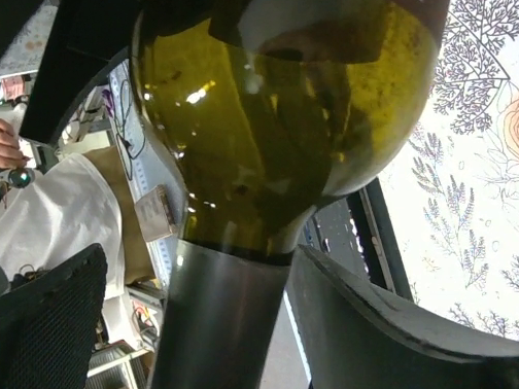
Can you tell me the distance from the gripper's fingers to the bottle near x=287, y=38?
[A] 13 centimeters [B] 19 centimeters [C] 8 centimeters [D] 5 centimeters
C
